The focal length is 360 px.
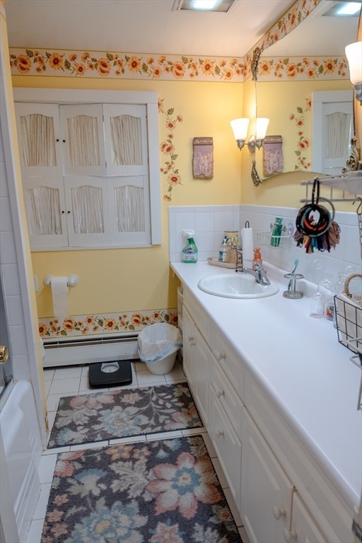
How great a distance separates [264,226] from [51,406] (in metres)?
1.80

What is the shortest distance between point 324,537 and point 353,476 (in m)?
0.22

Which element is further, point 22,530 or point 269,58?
point 269,58

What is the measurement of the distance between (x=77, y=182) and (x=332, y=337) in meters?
1.98

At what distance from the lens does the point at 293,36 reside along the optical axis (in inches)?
71.7

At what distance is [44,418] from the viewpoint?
1920 mm

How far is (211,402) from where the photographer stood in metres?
1.73

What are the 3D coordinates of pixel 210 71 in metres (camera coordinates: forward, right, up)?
(2.50, 0.21, 1.41)

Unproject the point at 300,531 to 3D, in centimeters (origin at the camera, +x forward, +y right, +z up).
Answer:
(85, 29, -62)

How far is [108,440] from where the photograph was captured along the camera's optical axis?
6.42ft

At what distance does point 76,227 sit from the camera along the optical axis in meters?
2.58

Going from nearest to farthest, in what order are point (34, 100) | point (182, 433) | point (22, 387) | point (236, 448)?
point (236, 448) → point (22, 387) → point (182, 433) → point (34, 100)

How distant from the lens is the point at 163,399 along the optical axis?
2309mm

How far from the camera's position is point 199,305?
5.72 feet

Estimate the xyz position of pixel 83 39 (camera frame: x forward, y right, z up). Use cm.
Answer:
(221, -60, 144)

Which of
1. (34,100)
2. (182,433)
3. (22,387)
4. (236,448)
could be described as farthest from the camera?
(34,100)

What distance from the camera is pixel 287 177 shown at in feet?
6.64

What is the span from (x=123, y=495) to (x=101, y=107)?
2.32 m

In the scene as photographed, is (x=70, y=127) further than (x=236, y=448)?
Yes

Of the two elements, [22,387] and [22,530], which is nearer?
[22,530]

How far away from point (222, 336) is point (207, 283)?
69cm

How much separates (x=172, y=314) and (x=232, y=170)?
1.21 meters

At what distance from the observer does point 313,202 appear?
705 mm
